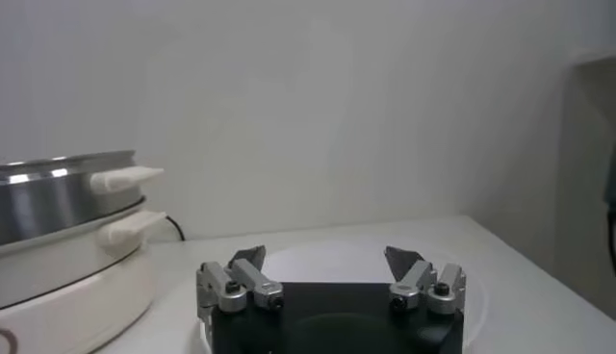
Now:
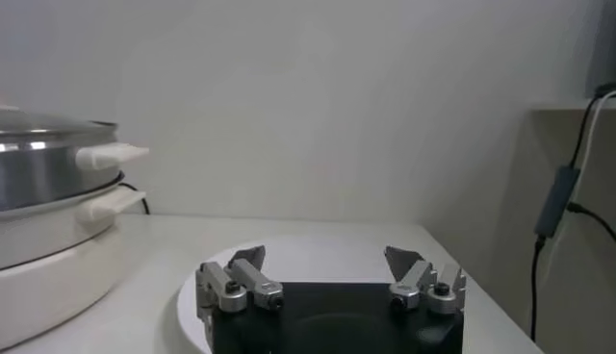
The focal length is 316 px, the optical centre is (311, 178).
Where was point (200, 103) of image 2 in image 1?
[217, 124]
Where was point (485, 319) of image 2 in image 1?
[555, 304]
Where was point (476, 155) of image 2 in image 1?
[515, 128]
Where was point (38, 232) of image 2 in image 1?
[61, 259]
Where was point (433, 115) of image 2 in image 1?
[457, 94]
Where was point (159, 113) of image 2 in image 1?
[181, 141]
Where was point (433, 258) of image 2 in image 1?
[483, 245]
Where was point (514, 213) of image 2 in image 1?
[573, 185]
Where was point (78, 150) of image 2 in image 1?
[92, 175]
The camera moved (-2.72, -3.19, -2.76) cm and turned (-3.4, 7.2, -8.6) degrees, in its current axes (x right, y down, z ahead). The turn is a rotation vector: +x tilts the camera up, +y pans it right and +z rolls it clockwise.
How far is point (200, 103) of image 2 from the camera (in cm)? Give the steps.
Same point in image 1: (217, 124)
Lens distortion: small
Without the rotation = (217, 124) rotated by (3.4, -7.2, 8.6) degrees = (182, 84)
Parallax in y = 84 - 103 = -19 px
Pixels from centre = 84 - 178 = -94 px
Depth = (focal length * move down - pixels from centre * move ahead) / parallax = (316 * (-3.19) - (-94) * (-2.76)) / (-19) = (-1008.04 - 259.44) / (-19) = -1267.48 / (-19) = 66.7 cm
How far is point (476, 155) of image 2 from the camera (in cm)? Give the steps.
Same point in image 1: (515, 128)
Lens distortion: small
Without the rotation = (515, 128) rotated by (3.4, -7.2, 8.6) degrees = (470, 139)
Parallax in y = 139 - 155 = -16 px
Pixels from centre = 139 - 178 = -39 px
Depth = (focal length * move down - pixels from centre * move ahead) / parallax = (316 * (-3.19) - (-39) * (-2.76)) / (-16) = (-1008.04 - 107.64) / (-16) = -1115.68 / (-16) = 69.7 cm
